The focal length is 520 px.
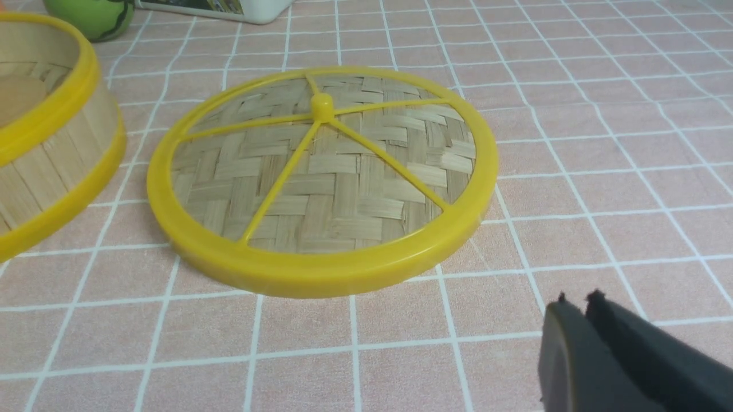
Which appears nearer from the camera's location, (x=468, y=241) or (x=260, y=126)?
(x=468, y=241)

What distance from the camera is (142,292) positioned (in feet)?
0.91

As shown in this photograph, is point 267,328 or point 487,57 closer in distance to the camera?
point 267,328

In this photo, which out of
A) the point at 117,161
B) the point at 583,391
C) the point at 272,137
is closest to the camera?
the point at 583,391

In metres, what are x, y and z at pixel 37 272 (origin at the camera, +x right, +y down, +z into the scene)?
(-0.188, 0.032, 0.289)

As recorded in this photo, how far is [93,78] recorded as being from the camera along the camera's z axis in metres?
0.32

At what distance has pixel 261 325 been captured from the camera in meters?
0.26

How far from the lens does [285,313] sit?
0.27m

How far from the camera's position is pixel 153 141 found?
14.79 inches

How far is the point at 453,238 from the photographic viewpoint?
27.9cm

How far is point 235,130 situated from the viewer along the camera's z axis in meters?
0.34

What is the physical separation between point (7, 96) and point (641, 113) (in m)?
0.41

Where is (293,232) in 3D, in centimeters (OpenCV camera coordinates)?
(-4.5, 0.9, 27.7)

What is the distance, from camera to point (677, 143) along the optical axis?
1.193 feet

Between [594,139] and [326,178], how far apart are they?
199 mm

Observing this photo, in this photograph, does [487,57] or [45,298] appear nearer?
[45,298]

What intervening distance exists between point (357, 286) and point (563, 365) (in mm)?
186

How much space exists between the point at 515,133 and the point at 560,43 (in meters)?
0.16

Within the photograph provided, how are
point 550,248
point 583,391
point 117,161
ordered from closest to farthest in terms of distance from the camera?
point 583,391 < point 550,248 < point 117,161

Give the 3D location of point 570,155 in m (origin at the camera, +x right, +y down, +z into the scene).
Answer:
(0.132, -0.041, 0.356)

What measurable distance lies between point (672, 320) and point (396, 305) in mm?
137

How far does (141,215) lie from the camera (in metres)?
0.32

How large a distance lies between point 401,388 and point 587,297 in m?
0.11
